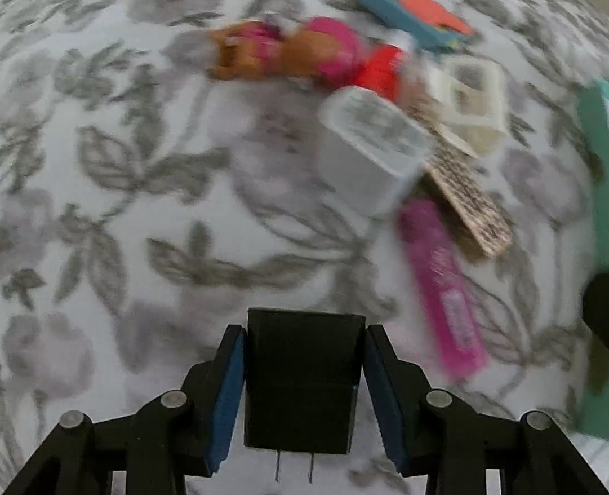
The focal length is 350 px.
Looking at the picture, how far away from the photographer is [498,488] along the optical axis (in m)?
0.12

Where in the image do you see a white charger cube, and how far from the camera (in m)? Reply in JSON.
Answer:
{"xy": [368, 146], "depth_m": 0.119}

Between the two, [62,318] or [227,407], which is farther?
[62,318]

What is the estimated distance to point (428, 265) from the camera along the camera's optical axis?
140 mm

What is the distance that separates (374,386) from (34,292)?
0.17m

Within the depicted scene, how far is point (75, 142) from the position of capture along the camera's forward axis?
0.16 meters

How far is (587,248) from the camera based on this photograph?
0.15 m

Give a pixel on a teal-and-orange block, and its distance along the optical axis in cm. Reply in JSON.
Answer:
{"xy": [416, 8], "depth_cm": 16.9}

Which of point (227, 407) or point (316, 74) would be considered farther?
point (316, 74)

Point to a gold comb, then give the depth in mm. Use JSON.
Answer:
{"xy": [470, 203], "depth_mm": 142}

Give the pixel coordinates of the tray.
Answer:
(608, 208)

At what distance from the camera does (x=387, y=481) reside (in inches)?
4.95

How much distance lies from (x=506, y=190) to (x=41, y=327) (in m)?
0.25

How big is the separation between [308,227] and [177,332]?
7.4 centimetres

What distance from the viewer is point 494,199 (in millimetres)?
160

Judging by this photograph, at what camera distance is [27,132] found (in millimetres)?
163

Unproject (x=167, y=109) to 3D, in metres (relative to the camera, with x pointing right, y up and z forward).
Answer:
(-0.074, 0.075, 0.167)

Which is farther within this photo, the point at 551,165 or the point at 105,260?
the point at 551,165

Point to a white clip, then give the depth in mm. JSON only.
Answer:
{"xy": [472, 107], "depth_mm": 145}

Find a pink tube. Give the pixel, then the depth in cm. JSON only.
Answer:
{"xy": [444, 293], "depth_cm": 13.6}

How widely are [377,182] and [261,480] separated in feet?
0.44

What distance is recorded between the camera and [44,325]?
0.446ft

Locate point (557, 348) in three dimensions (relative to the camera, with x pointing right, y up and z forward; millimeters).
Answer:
(133, -53, 141)
